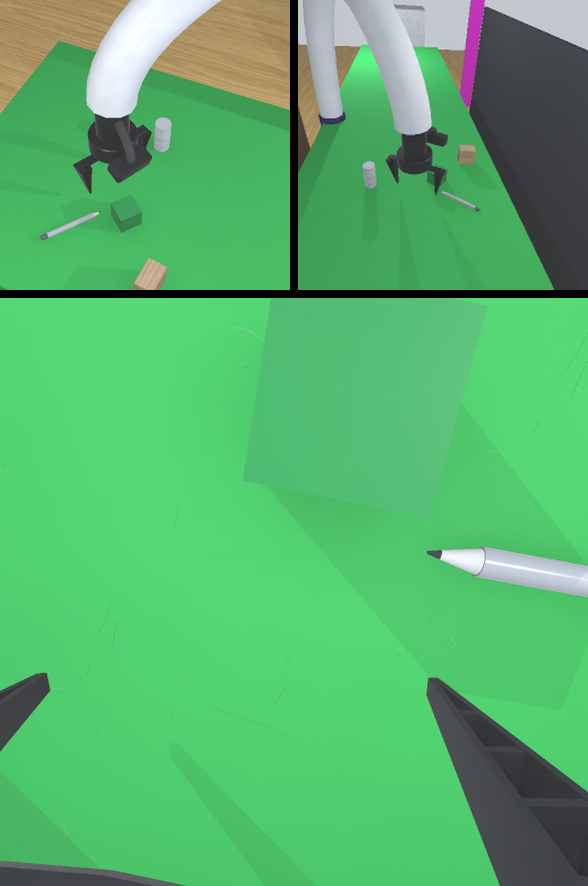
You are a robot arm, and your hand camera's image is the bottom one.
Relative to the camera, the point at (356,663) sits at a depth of 14.1 cm.
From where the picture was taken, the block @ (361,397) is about 8.3 cm away.
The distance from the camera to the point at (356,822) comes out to 15.8 cm.
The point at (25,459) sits 12.3 cm from the camera.
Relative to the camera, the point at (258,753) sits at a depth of 15.0 cm.
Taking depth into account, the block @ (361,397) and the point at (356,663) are 8.4 cm apart.
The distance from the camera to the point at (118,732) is 14.8 cm.
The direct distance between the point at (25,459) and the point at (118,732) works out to 9.0 cm.
